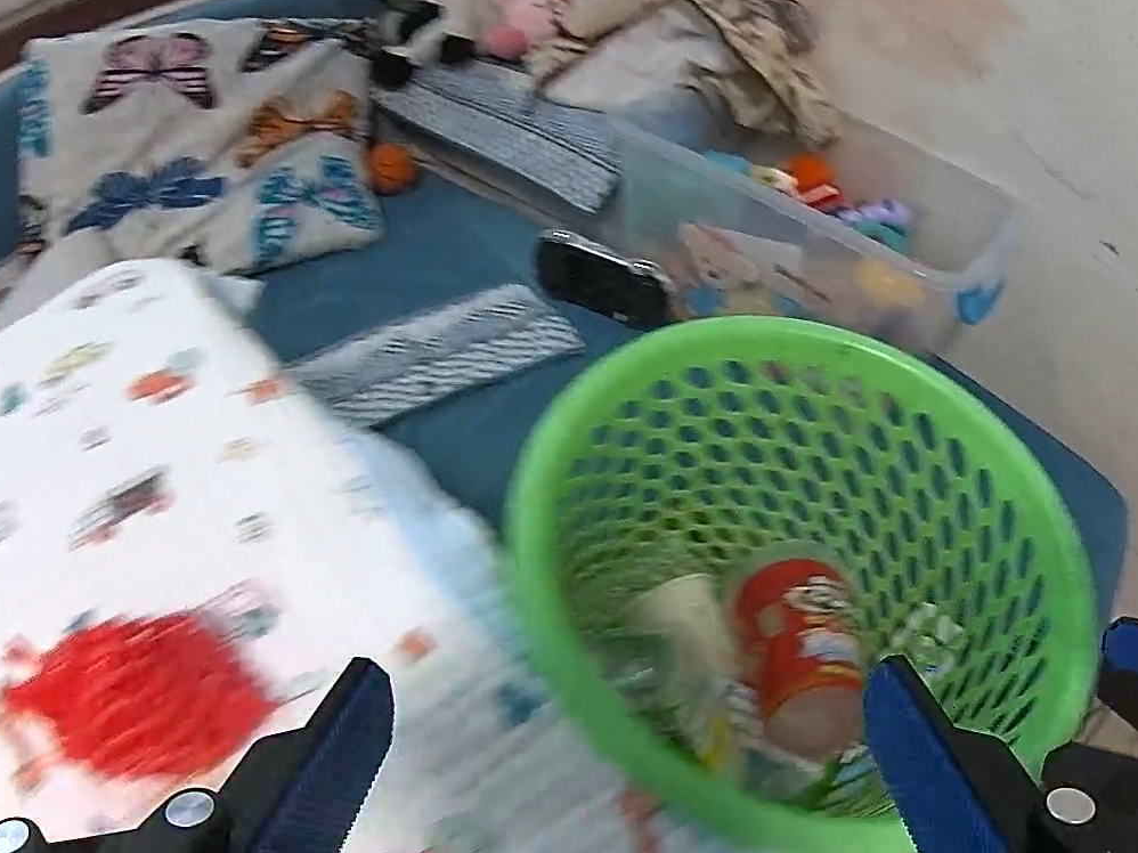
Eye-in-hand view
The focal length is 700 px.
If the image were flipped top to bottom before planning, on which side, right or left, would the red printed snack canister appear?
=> right
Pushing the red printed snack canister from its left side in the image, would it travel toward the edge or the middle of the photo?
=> the edge
